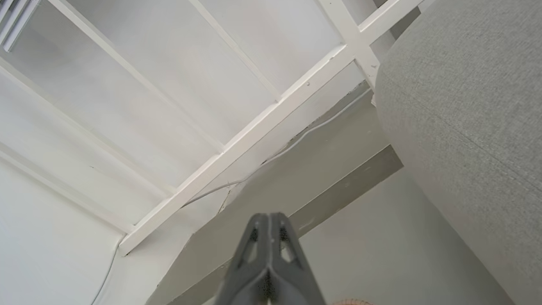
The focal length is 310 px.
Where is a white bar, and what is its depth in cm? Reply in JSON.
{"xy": [336, 61], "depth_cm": 68.3}
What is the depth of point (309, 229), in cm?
77.5
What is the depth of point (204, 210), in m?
1.105
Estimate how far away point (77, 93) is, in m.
0.911
